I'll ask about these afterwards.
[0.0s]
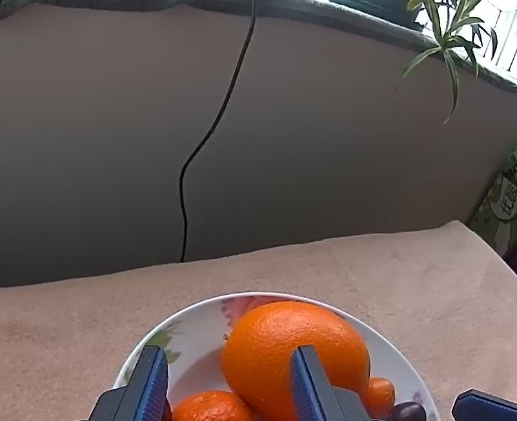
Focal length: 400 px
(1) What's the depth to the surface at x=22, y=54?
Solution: The depth is 26.1 centimetres.
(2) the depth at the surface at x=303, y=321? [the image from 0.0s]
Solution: 18.1 centimetres or so.
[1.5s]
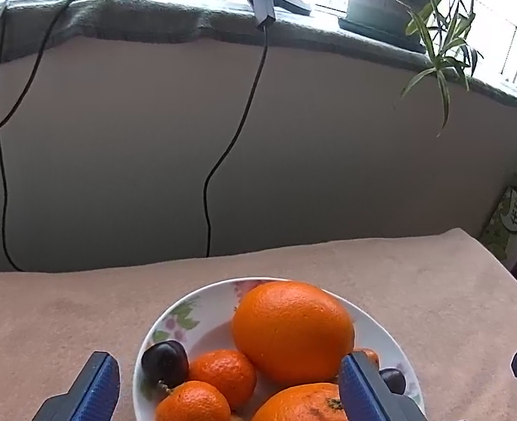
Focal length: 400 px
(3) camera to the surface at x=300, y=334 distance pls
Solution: About 21.4 centimetres from the camera.
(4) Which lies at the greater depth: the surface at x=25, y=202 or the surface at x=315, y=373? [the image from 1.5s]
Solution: Farther: the surface at x=25, y=202
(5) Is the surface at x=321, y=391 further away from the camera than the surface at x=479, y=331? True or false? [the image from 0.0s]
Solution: False
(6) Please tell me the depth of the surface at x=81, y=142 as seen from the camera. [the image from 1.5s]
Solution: Roughly 37.1 centimetres.
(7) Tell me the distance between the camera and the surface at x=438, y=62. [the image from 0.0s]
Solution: Estimated at 48.6 centimetres.
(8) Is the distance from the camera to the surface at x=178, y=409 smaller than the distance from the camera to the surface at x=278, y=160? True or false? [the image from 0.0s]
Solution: True
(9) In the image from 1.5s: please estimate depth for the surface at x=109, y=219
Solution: Looks like 43.0 centimetres.
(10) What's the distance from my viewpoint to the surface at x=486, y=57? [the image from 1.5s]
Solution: The surface at x=486, y=57 sits about 164.5 centimetres away.
